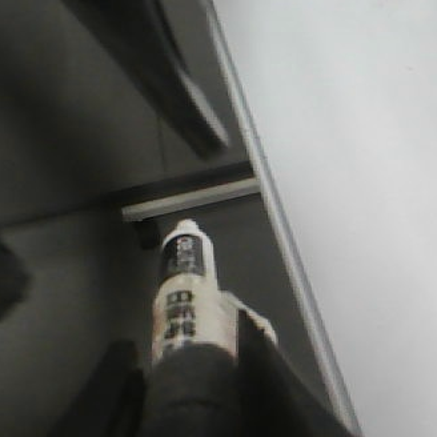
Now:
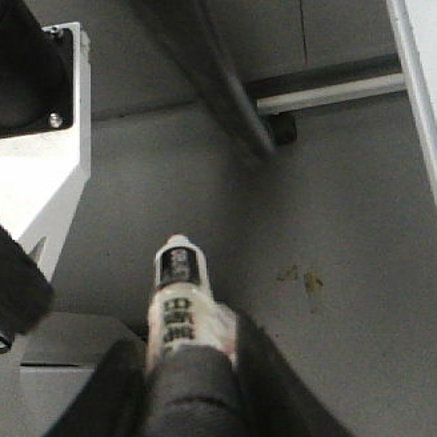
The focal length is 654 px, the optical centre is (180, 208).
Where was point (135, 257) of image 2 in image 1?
[6, 378]
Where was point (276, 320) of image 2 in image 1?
hidden
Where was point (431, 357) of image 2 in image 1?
out of view
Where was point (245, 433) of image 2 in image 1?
on the gripper
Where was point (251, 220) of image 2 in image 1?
[123, 325]
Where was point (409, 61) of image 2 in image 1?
[261, 165]
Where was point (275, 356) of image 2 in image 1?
on the gripper
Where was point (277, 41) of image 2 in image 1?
[138, 154]
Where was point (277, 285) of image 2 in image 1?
hidden
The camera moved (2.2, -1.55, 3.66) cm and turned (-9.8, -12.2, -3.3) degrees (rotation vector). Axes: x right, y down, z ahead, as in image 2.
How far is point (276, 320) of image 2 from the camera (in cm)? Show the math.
Same point in image 1: hidden, so can't triangulate
Estimated depth ≈ 113.6 cm
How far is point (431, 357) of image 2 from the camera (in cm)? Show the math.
Same point in image 1: out of view, so can't triangulate
Estimated depth ≈ 105.2 cm
